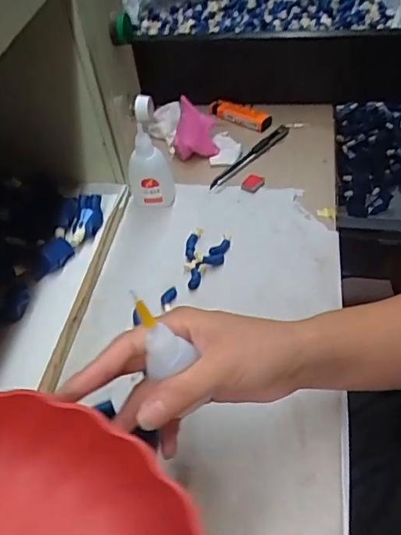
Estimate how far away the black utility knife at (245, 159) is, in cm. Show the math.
Opposite edges: (209, 189), (288, 127)
Real size across the line of sight: about 11.4 cm
Apparent size = sqrt((288 - 209)^2 + (189 - 127)^2) = 100 px
Focal length: about 500 px
Distance = focal length * real size / apparent size = 500 * 11.4 / 100 = 57.0 cm
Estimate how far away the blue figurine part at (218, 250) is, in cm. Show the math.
Opposite edges: (225, 238), (213, 266)
Real size across the line of sight: about 2.9 cm
Apparent size = sqrt((225 - 213)^2 + (266 - 238)^2) = 30 px
Distance = focal length * real size / apparent size = 500 * 2.9 / 30 = 48.3 cm
